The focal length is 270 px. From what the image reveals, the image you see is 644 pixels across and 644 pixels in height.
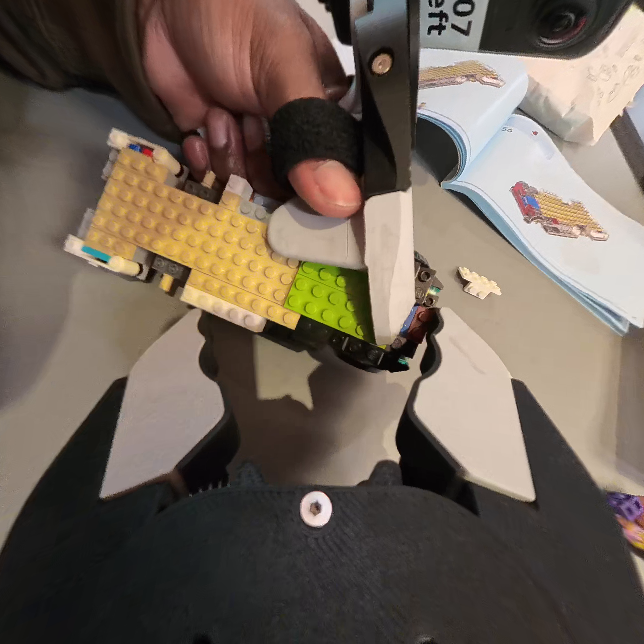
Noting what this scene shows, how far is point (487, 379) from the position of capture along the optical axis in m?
0.083

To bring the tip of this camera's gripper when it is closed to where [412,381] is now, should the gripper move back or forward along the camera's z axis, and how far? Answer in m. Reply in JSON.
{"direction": "forward", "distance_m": 0.029}

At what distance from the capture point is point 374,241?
9.5cm

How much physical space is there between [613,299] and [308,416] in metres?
0.264

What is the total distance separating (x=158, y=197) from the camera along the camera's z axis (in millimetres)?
126

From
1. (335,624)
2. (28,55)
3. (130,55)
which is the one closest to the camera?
(335,624)

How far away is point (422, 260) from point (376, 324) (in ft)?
0.127

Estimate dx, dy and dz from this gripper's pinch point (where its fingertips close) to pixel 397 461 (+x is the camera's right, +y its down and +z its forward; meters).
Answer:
(0.045, 0.089, 0.013)

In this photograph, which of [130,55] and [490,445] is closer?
[490,445]

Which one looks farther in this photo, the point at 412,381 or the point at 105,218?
the point at 412,381

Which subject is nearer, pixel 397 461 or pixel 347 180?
pixel 347 180

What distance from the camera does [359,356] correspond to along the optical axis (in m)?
0.120

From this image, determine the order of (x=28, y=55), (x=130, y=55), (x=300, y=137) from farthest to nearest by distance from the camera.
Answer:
(x=28, y=55) → (x=130, y=55) → (x=300, y=137)

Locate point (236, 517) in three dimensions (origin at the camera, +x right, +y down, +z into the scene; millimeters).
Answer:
(-15, 35, 49)

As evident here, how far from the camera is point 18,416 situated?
0.408 ft

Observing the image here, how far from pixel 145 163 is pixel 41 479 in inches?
5.10

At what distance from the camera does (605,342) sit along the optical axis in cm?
21.9

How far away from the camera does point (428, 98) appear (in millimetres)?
208

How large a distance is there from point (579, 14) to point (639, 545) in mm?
274

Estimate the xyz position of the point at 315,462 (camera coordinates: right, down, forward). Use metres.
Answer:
(-0.004, 0.076, 0.147)

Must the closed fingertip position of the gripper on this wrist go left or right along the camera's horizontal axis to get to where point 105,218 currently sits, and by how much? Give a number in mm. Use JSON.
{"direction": "left", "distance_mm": 100}

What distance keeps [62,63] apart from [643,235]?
0.467m

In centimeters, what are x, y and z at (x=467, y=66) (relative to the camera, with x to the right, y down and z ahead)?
(12.3, -21.6, 22.8)

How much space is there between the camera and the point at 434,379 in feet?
0.270

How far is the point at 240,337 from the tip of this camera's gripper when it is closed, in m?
0.051

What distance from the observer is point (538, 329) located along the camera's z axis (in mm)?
208
